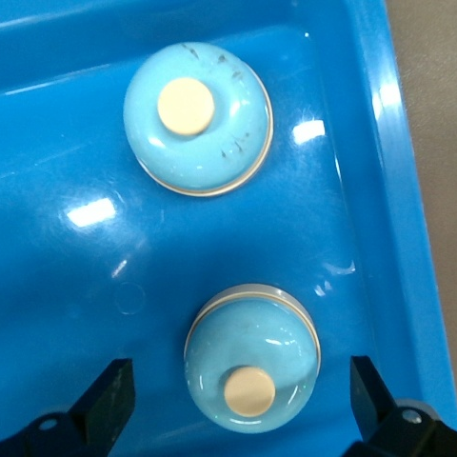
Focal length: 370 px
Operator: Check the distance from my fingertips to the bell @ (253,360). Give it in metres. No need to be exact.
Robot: Around 0.02 metres
